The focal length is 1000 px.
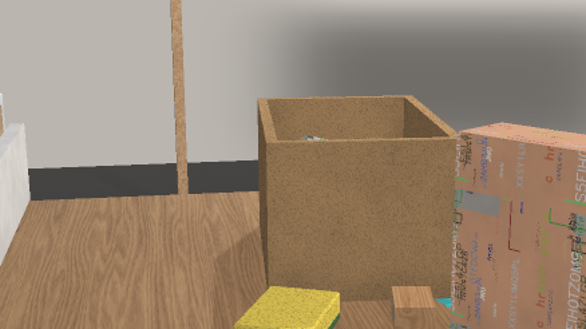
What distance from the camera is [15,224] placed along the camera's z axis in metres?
1.312

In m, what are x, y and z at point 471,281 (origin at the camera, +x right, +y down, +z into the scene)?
(0.154, 0.101, 0.861)

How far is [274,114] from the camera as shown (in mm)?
1287

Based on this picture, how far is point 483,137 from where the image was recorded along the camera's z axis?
0.830 m

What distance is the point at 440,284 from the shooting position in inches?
41.10

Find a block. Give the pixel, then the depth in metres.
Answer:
[412, 310], 0.946 metres

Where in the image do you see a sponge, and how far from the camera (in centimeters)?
(286,322), 90.7 centimeters

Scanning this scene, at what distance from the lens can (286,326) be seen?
2.942 feet

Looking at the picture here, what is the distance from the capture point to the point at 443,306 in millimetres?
1024

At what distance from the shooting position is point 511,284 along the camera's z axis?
32.68 inches

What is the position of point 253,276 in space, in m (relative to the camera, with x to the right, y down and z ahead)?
(-0.044, 0.126, 1.125)

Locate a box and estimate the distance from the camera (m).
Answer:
[561, 261], 0.791 m

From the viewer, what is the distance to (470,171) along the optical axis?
845 millimetres

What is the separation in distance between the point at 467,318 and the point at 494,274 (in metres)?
0.054
